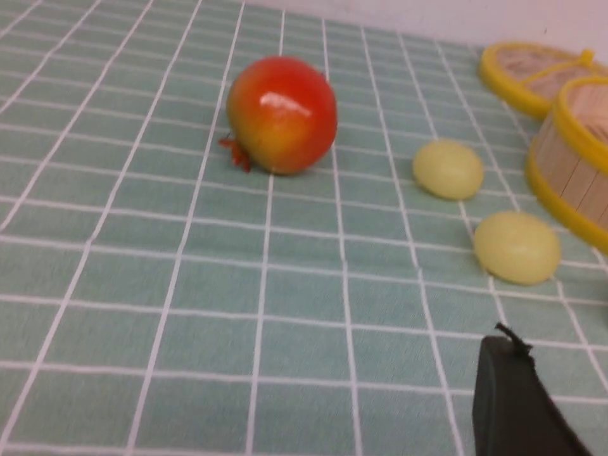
Q1. Depth of the spot at (51, 64) from the viewer (centimetres)? Return JSON.
A1. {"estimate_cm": 49.2}

Q2. depth of the spot at (595, 275)
Report lengths in centimetres. Return JSON.
A2. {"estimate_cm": 38.9}

Q3. Estimate depth: the spot at (337, 66). Report lengths in centimetres. Return JSON.
A3. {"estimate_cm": 60.5}

Q4. depth check: the spot at (5, 281) beyond the spot at (304, 149)? Return JSON.
A4. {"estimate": false}

